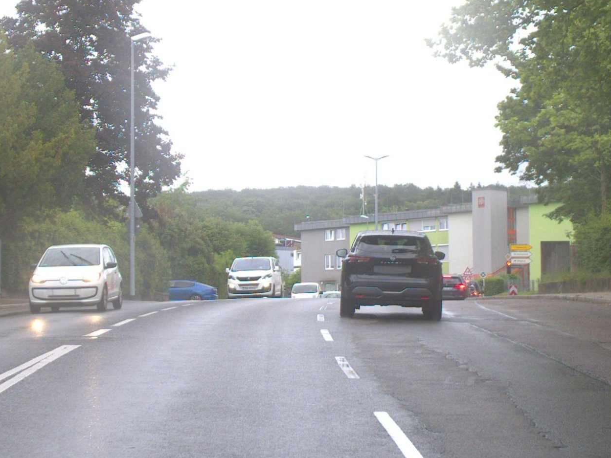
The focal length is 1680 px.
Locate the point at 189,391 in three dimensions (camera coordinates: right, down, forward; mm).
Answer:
(-993, 1389, 14364)

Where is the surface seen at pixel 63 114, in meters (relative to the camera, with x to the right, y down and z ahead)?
(-6.91, -3.26, 47.66)

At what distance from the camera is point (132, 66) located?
69741 millimetres

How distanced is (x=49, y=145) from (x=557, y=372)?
2859cm

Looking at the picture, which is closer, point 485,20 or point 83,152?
point 485,20

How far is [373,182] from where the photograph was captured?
29225 millimetres

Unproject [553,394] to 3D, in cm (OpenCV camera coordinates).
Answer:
(218, 145, 1486)

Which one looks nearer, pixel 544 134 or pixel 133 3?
pixel 544 134

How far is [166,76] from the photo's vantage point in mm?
73236

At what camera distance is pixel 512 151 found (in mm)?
61194

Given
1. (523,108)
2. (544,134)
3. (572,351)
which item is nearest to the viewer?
(572,351)

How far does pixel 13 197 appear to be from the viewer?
144ft

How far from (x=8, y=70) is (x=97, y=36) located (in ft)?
84.0

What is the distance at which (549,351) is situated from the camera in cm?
2079

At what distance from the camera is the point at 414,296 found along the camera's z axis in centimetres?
2924

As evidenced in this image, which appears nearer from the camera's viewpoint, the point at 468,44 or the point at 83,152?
the point at 468,44

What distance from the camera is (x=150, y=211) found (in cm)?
7394

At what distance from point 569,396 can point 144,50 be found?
57779mm

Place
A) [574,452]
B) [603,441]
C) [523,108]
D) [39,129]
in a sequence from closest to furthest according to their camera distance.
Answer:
[574,452], [603,441], [39,129], [523,108]

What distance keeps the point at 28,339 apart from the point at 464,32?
51.3ft

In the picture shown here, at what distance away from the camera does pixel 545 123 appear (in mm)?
51822

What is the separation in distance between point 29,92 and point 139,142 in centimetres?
3101

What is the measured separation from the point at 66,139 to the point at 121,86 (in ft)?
74.0
